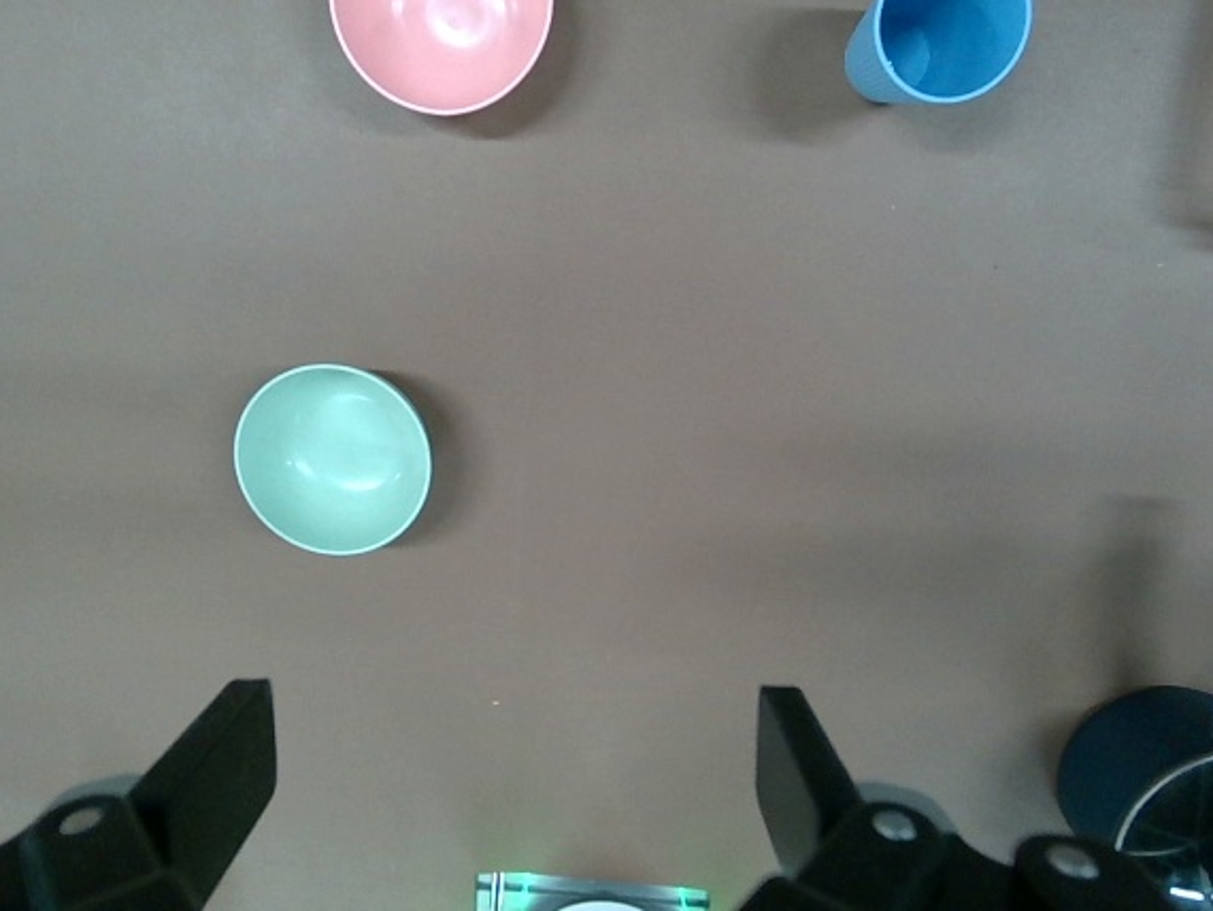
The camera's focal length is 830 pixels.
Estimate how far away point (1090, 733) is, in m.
0.623
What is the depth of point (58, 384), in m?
0.608
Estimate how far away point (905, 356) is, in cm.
58.0
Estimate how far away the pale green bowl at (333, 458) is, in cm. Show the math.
True size ≈ 13.5 cm
Opposite edges: (235, 459), (433, 459)
Size in the image = 433 - 235 = 198 px
Depth = focal length · true size / size in the image = 830 · 13.5 / 198 = 56.6 cm
